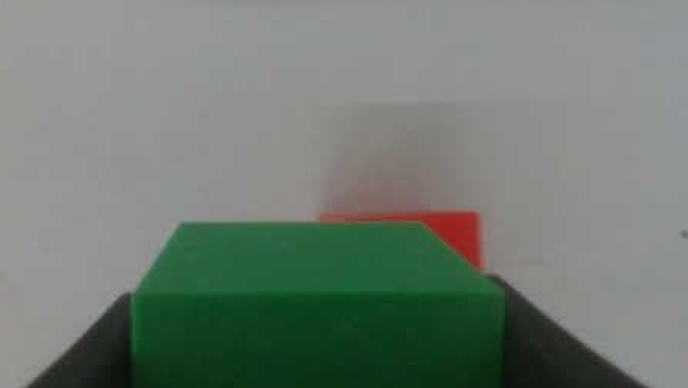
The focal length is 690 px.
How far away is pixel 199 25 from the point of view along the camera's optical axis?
0.925 feet

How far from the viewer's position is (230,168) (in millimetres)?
282

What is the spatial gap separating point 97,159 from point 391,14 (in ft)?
0.449

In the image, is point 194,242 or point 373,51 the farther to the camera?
point 373,51

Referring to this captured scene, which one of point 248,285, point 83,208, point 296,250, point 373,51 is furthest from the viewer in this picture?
point 373,51

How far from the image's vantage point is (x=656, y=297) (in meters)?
0.314

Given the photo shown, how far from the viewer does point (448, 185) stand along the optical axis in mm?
299

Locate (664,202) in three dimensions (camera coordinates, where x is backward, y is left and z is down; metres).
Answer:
(-0.317, -0.140, 0.003)

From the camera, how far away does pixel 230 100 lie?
0.283m

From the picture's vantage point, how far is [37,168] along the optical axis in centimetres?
26.8

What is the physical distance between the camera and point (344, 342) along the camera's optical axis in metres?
0.105

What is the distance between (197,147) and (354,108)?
0.222 ft

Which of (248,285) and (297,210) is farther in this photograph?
(297,210)

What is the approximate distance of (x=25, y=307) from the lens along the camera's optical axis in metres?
0.265

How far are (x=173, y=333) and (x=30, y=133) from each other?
0.652 feet

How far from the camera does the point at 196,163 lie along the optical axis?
28.0 cm

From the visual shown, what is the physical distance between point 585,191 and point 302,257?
200mm

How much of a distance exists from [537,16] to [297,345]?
0.813 feet

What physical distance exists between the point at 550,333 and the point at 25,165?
23.0 cm

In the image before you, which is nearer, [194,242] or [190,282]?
[190,282]

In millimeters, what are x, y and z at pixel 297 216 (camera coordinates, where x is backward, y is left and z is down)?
(-287, 19, 9)

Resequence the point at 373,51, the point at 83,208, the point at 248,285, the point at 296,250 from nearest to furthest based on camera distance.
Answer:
the point at 248,285, the point at 296,250, the point at 83,208, the point at 373,51

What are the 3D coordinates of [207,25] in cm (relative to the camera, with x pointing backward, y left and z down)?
(-28.3, 5.7, -7.0)
